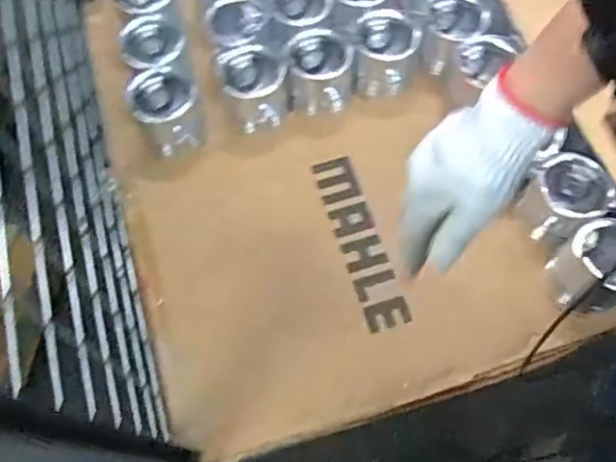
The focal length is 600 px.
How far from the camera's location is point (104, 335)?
0.50 m

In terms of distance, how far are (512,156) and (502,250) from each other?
0.36 metres

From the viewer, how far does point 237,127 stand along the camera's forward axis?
79.6cm

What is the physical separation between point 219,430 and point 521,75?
457 mm

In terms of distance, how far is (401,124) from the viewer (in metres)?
0.81

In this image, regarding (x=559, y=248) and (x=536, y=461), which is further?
(x=536, y=461)

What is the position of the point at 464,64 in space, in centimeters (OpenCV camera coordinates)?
(19.7, -21.0, 75.6)

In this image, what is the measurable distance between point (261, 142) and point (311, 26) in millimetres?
162

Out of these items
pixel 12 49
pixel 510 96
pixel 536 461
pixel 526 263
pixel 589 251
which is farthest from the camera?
pixel 536 461

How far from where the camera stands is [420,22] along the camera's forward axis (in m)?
0.75

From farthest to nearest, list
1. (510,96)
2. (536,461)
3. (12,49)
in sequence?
(536,461), (12,49), (510,96)

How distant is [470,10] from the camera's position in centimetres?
77.6

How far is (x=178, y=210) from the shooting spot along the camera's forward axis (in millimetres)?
754

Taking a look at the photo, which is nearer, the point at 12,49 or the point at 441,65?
the point at 12,49

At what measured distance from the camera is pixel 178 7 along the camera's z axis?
76.6cm

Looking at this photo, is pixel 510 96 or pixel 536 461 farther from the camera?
pixel 536 461

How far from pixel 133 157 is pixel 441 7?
444 millimetres

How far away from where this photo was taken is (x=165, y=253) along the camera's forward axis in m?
0.72

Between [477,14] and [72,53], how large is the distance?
50.4 centimetres

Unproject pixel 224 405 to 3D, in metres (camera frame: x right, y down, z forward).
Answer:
(-0.088, 0.186, 0.638)

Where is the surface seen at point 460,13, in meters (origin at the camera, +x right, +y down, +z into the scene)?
(0.198, -0.282, 0.780)

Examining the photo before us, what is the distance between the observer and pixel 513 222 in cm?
70.9

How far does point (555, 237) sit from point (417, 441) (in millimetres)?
342
